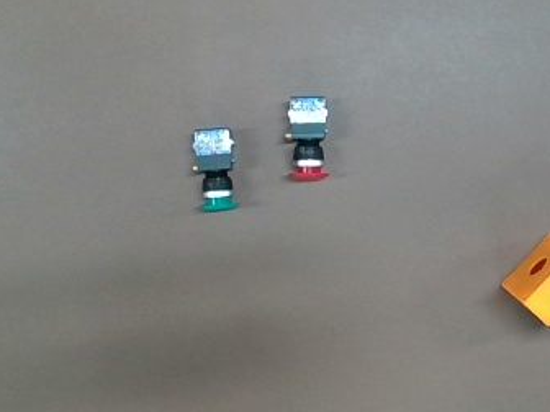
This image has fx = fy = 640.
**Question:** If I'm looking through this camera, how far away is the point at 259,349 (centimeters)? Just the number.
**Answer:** 65.4

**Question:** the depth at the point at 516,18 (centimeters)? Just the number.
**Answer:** 59.4

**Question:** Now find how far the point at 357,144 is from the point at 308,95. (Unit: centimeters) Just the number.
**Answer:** 6.8

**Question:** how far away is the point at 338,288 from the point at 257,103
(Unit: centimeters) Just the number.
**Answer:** 20.1

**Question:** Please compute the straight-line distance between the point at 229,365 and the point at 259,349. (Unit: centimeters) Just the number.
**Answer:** 3.6

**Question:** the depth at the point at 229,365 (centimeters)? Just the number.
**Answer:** 65.8

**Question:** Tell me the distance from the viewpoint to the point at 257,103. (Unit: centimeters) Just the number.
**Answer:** 62.5

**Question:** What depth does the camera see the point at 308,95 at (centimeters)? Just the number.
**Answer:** 62.0

